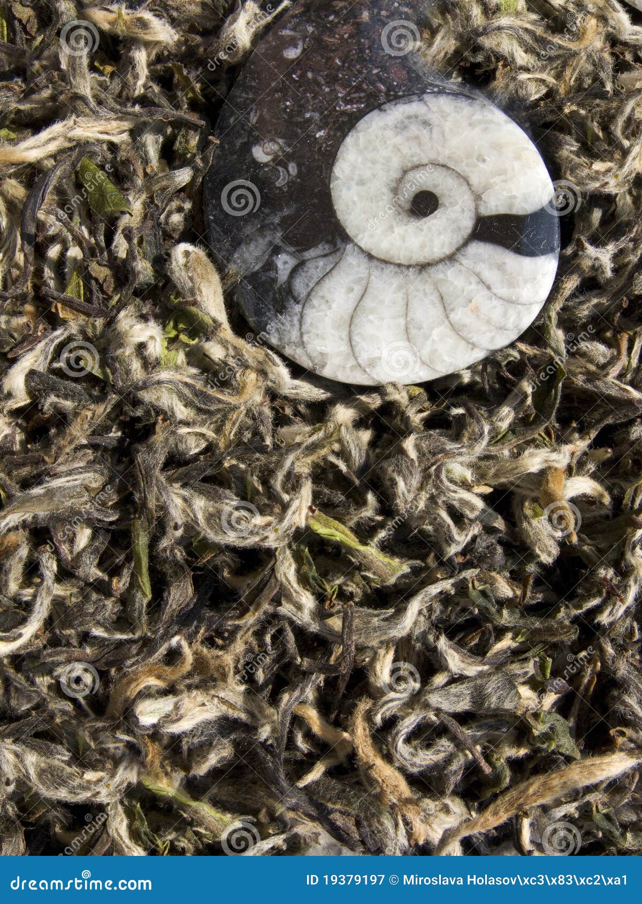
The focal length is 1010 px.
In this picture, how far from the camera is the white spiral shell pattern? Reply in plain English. In camera coordinates, the white spiral shell pattern has a depth of 132 mm.
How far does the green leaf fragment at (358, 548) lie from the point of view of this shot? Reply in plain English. The depth of the green leaf fragment at (358, 548) is 131 mm.
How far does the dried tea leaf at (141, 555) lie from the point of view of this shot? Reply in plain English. Relative to the camera, the dried tea leaf at (141, 555) sits at a depth of 131 mm.
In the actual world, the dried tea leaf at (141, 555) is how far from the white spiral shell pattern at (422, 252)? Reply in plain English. The real-world distance between the dried tea leaf at (141, 555) and the white spiral shell pattern at (422, 252) is approximately 54 mm.
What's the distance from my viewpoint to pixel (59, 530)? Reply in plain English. The distance from the camera to pixel (59, 530) comes out to 131 mm.
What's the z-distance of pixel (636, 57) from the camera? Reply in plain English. From the lens, pixel (636, 57) is about 141 mm away.
